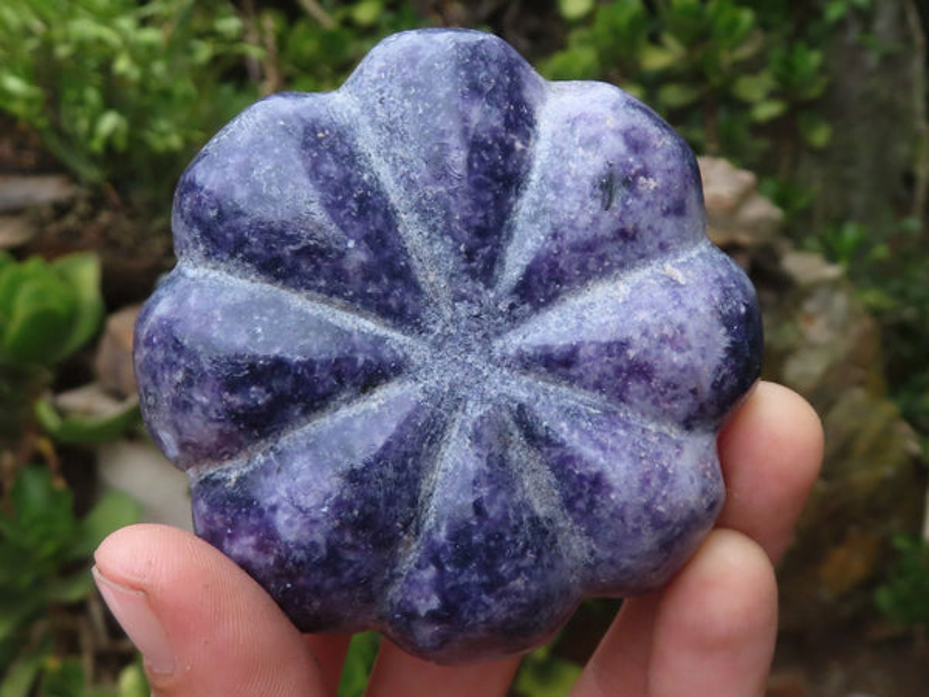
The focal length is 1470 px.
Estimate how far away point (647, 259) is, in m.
0.181
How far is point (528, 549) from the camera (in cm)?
17.5
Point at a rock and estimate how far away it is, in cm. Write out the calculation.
Position in the image: (446, 347)
Edges: (358, 68), (544, 635)
Size in pixels = sqrt((544 - 358)^2 + (635 - 68)^2) = 597 px
Physical size ≈ 7.2 cm
Distance = focal length * physical size / size in pixels = 1470 * 7.2 / 597 = 17.7 cm
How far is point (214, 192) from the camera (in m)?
0.178
